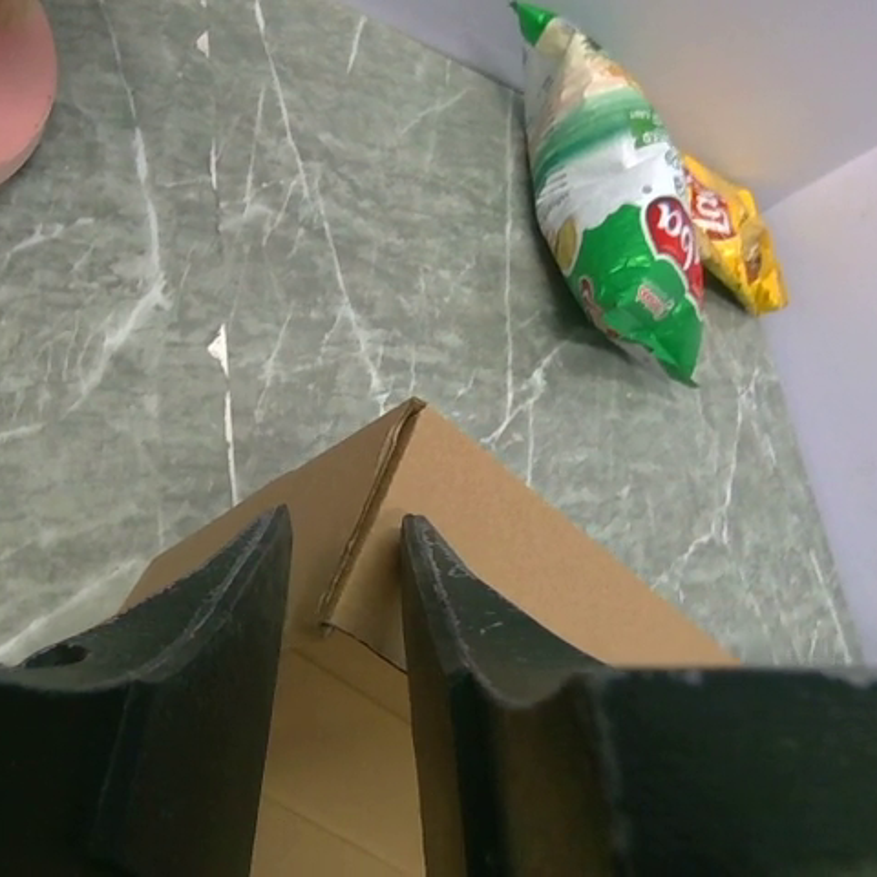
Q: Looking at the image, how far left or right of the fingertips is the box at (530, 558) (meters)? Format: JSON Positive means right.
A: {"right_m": 0.044}
